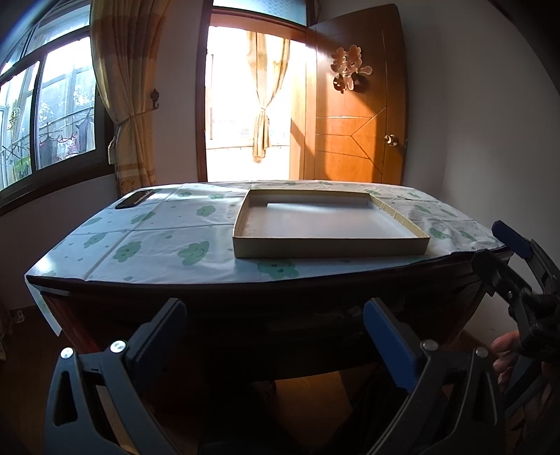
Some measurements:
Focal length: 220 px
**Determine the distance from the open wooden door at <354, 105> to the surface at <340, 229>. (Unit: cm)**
107.3

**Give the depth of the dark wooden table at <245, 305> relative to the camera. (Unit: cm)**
23.6

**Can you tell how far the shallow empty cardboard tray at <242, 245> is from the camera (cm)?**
27.3

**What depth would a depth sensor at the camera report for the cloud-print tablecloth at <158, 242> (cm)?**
31.4

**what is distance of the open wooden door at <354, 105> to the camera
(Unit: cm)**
102.1

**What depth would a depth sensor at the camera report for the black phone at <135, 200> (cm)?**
52.1

